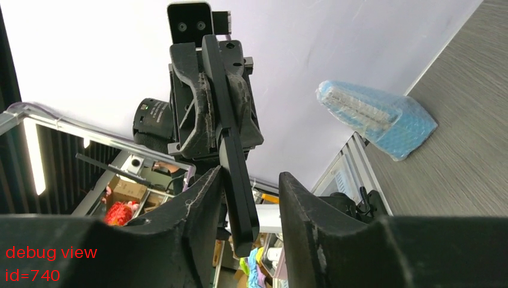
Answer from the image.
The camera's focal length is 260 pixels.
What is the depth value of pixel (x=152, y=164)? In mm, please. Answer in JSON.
{"estimate_mm": 819}
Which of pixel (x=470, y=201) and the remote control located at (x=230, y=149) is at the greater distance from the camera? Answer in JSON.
{"estimate": "pixel (x=470, y=201)"}
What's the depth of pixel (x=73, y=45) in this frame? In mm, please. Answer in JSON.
{"estimate_mm": 631}
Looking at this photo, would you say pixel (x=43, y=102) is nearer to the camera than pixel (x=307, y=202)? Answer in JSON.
{"estimate": false}
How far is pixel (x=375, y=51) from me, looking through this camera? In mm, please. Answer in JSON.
{"estimate_mm": 602}
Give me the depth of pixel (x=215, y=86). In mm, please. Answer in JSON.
{"estimate_mm": 161}
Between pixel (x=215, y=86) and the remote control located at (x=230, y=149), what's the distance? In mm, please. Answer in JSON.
{"estimate_mm": 48}
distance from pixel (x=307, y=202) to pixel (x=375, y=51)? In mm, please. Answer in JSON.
{"estimate_mm": 620}
